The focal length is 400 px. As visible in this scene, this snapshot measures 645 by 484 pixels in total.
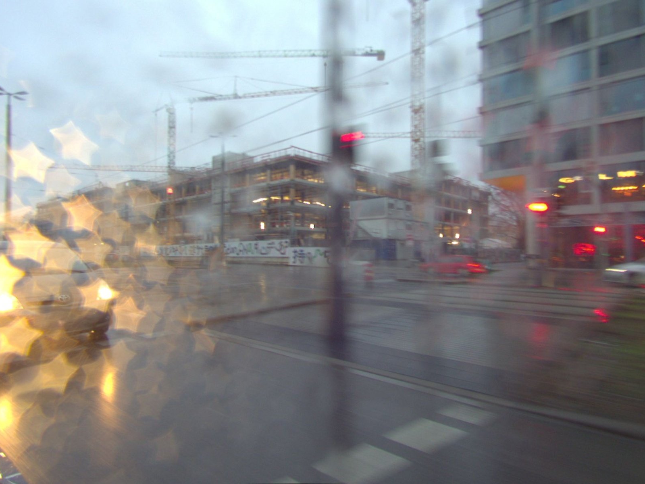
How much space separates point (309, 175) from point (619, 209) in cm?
5048

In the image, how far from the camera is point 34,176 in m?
27.2

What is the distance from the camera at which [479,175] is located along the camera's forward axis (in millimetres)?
39050

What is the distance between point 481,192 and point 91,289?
14.0m

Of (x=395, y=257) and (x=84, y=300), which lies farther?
(x=395, y=257)

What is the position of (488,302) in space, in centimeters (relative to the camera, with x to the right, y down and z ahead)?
(401, 143, 1003)

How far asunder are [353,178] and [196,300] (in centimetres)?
6639

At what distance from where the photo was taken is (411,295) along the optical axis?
1168cm

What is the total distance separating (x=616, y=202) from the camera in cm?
3253

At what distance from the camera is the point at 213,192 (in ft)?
250

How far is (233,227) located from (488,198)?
61795 millimetres

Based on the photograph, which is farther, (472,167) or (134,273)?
(472,167)

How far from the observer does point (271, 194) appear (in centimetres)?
6434

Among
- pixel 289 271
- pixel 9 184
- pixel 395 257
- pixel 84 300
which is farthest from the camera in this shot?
pixel 395 257

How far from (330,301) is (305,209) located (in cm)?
5519

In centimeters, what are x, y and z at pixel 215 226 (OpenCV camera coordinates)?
(-2035, -297, 7559)

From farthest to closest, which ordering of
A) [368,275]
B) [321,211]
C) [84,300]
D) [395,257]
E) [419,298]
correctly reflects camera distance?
[321,211]
[395,257]
[368,275]
[419,298]
[84,300]

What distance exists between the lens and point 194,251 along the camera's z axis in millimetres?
66754

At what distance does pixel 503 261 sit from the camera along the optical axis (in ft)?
51.5

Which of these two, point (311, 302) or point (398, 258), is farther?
point (398, 258)

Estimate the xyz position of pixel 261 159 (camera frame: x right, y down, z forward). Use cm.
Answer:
(-1015, -1332, 6639)

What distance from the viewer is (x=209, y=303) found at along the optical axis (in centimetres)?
930

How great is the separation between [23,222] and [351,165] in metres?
53.9
